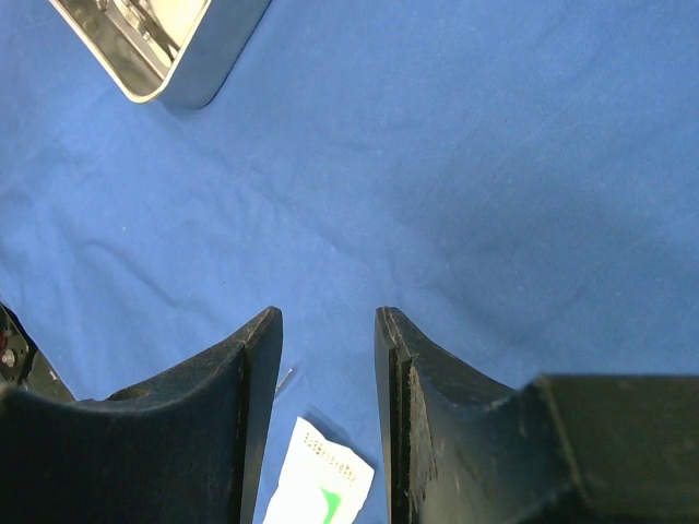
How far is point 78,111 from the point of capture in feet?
1.26

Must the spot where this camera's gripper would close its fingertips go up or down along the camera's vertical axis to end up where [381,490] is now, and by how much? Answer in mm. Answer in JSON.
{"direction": "down", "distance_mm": 115}

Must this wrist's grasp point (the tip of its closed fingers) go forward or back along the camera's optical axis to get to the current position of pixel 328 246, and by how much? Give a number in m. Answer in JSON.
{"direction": "forward", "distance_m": 0.115}

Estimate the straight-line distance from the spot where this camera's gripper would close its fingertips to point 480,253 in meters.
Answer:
0.11

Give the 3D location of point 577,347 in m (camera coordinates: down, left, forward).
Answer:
(0.038, -0.107, 0.200)

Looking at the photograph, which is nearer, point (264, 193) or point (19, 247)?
point (264, 193)

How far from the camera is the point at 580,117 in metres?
0.20

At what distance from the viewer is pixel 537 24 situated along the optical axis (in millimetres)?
204

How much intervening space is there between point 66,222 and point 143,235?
11.4 cm

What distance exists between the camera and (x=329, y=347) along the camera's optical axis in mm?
266

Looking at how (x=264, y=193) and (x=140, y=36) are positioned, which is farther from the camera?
(x=140, y=36)

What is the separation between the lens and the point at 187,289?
1.065 feet

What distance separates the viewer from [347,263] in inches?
10.17

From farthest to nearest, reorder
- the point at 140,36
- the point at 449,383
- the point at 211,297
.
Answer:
the point at 140,36, the point at 211,297, the point at 449,383

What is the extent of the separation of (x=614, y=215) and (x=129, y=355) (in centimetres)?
36.4

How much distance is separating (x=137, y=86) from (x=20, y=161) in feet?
0.78

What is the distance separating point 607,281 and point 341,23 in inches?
8.08

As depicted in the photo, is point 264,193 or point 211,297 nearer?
point 264,193

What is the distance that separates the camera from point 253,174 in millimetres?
291

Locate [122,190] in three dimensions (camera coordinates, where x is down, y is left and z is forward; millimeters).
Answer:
(-63, 191, 358)

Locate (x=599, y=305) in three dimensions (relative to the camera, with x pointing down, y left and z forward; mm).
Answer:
(18, -114, 195)

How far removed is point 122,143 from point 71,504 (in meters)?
0.38

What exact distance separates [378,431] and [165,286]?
199 millimetres

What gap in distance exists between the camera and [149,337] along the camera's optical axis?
1.142 ft

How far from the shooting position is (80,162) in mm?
385

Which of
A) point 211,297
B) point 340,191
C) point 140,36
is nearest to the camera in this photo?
point 340,191

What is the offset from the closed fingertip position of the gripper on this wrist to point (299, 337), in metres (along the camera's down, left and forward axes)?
(0.029, 0.024, 0.127)
